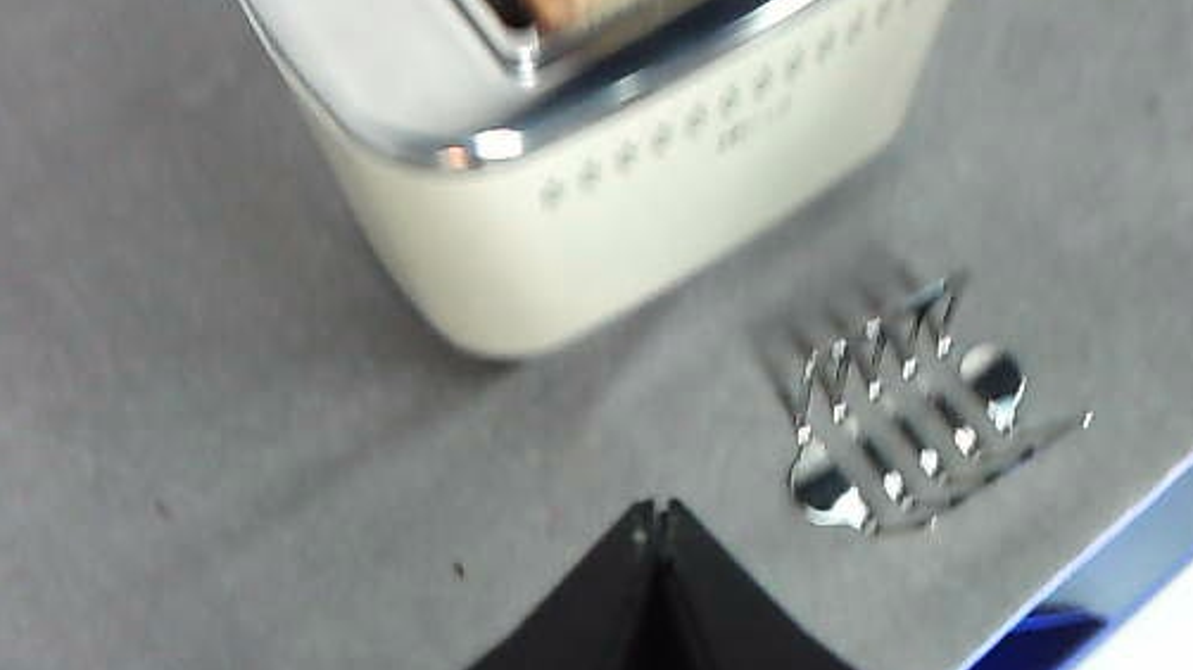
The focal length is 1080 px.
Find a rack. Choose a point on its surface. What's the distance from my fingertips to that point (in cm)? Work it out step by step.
Where the fingertips would meet: pixel (656, 535), depth ≈ 13.3 cm
Rack: pixel (911, 421), depth ≈ 46.2 cm
Ahead = object depth − fingertip depth = 46.2 − 13.3 = 32.9 cm
Right of the fingertips ≈ 10.9 cm
Down from the fingertips ≈ 1.8 cm
Straight-line distance = √(ahead² + right² + down²) = √(32.9² + 10.9² + 1.8²) = 34.7 cm
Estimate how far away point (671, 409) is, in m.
0.462
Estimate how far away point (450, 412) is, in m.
0.461
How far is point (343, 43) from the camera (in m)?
0.312
